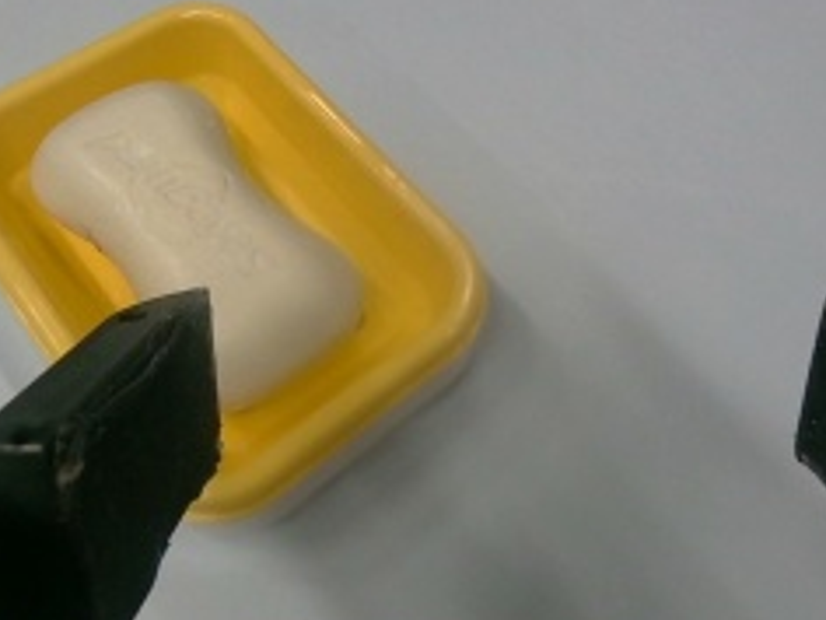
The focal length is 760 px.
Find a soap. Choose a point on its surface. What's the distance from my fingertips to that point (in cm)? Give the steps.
Where the fingertips would meet: pixel (492, 345), depth ≈ 11.2 cm
Soap: pixel (141, 183), depth ≈ 18.0 cm
Ahead = object depth − fingertip depth = 18.0 − 11.2 = 6.8 cm
Right of the fingertips ≈ -7.8 cm
Down from the fingertips ≈ -3.4 cm
Distance = √(ahead² + right² + down²) = √(6.8² + (-7.8)² + (-3.4)²) = 10.9 cm
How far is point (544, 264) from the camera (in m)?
0.227
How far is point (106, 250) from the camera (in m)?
0.184
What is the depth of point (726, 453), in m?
0.205
